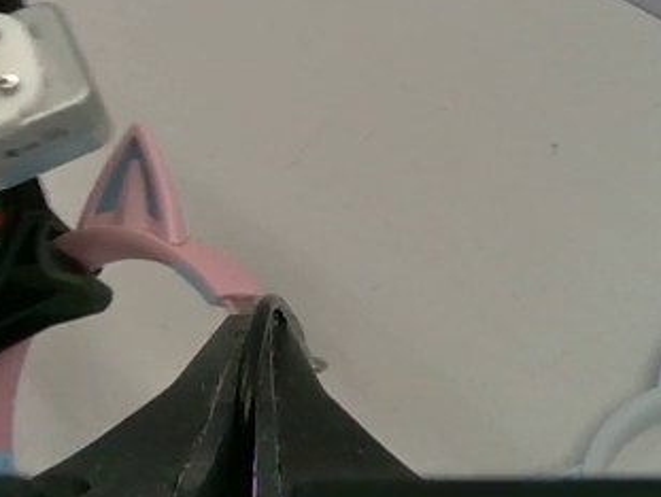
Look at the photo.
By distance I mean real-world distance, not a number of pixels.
**Question:** Find the distance between the spot at pixel (632, 162) and the spot at pixel (313, 264). Roughly is fine.
**Answer:** about 251 millimetres

**Question:** Report the depth value at the spot at pixel (52, 436). Roughly is fine.
**Answer:** about 523 millimetres

**Question:** Give the depth of the spot at pixel (632, 434) relative to the camera. Roughly is fine.
**Answer:** about 508 millimetres

**Question:** the spot at pixel (579, 234) vs the spot at pixel (394, 11), which is further away
**Answer:** the spot at pixel (394, 11)

**Question:** Please report the distance between the lens and the spot at pixel (313, 264). Roughly is fine.
**Answer:** about 586 millimetres

**Question:** Could you tell me how far apart the spot at pixel (579, 234) and the spot at pixel (394, 11) really are? Roughly is fine.
**Answer:** about 257 millimetres

**Question:** How much is the distance from the spot at pixel (653, 7) to the spot at pixel (632, 434)? Roughly is fine.
**Answer:** about 380 millimetres

**Question:** distance camera the spot at pixel (653, 7)
Roughly is fine.
**Answer:** about 703 millimetres

